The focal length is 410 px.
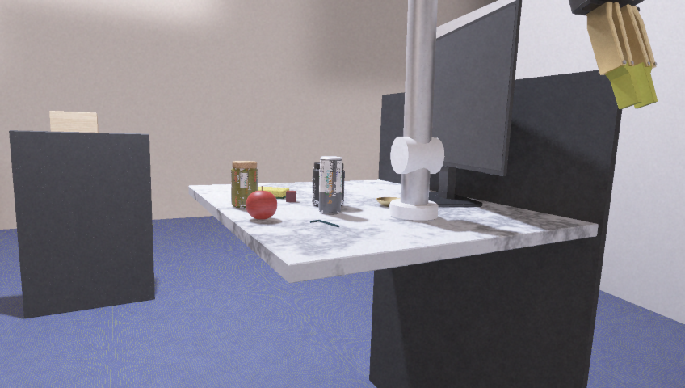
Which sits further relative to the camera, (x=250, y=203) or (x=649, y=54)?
(x=250, y=203)

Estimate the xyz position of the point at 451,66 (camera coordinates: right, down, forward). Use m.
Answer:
(0.306, -0.356, 1.159)

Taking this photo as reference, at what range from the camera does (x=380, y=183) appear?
1618 millimetres

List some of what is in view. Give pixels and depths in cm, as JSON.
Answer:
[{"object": "can", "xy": [330, 185], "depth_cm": 95.6}, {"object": "jar", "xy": [243, 182], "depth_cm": 100.3}, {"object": "monitor", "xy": [475, 99], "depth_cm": 104.2}]

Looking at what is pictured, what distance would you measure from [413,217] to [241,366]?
1.45 meters

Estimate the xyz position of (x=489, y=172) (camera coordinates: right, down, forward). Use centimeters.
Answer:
(34.9, -5.1, 98.1)

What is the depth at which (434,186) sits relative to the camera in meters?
1.46

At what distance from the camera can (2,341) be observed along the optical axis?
2131mm

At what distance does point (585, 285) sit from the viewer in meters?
1.00

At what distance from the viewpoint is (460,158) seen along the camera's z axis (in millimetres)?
1112

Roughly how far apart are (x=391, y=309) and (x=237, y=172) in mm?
1006

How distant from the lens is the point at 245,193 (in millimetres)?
1007

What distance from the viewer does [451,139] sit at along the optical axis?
1160mm

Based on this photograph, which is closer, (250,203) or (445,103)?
(250,203)

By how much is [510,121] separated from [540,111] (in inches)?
9.24

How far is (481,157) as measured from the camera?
1014 millimetres

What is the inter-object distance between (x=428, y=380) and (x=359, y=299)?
131.2 centimetres

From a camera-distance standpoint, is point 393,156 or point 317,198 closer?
point 393,156
